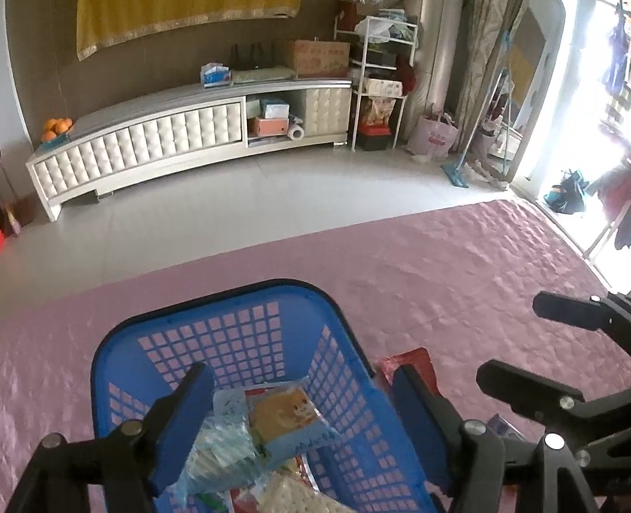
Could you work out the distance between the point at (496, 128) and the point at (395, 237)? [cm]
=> approx 221.9 cm
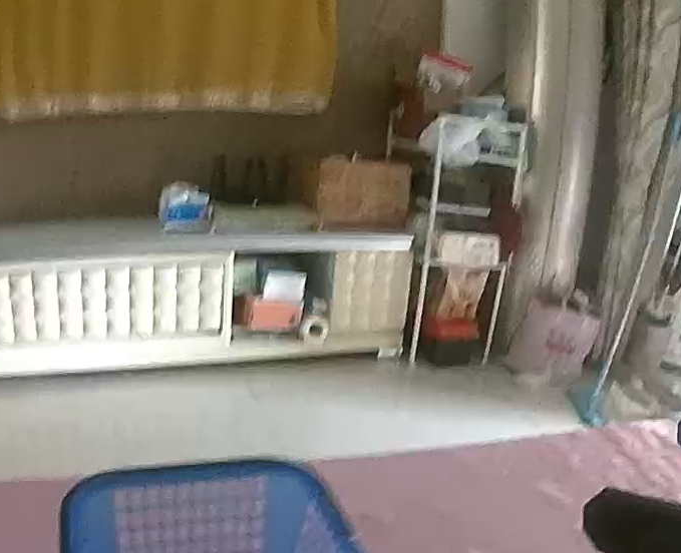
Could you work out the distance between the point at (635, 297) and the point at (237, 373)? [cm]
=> approx 136.7 cm
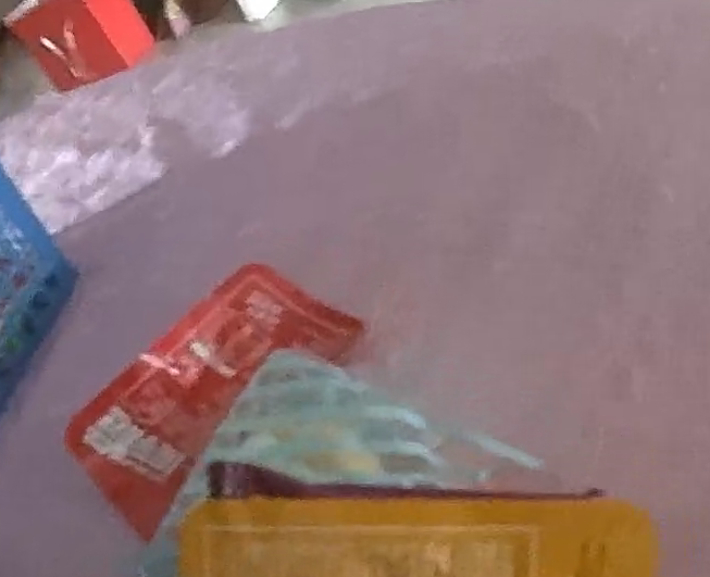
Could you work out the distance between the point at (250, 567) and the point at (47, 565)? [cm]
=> approx 14.3 cm
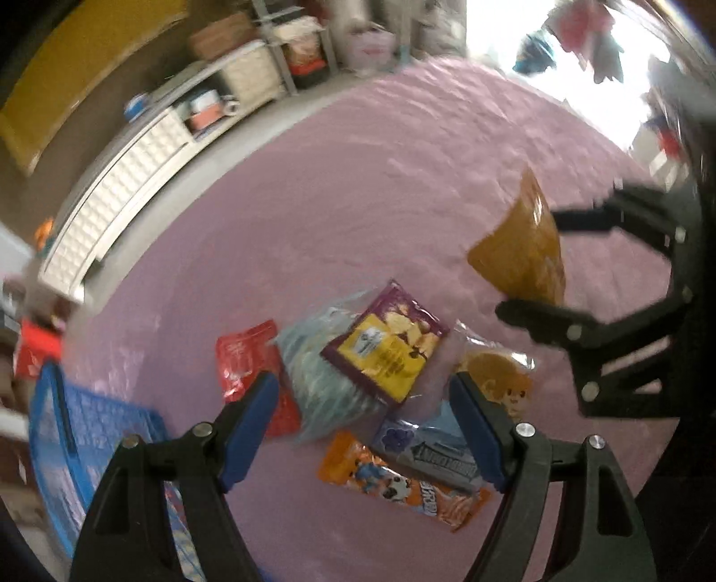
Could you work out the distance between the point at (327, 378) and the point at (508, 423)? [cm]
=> approx 10.2 cm
